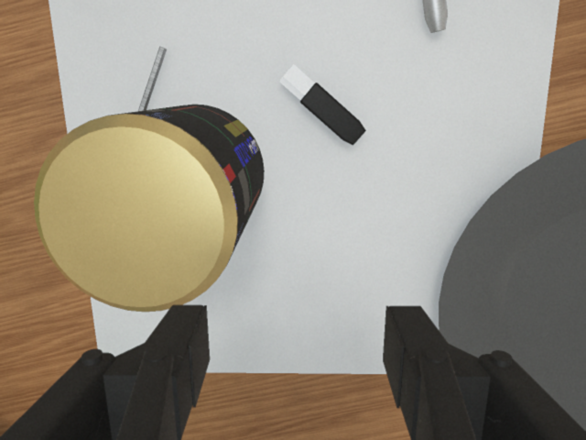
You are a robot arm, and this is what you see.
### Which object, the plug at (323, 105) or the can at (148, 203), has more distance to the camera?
The plug.

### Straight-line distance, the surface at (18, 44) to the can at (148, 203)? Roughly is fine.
~6 in.

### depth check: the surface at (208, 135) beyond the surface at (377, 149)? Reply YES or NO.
NO.

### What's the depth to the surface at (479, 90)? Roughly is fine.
~10 in.

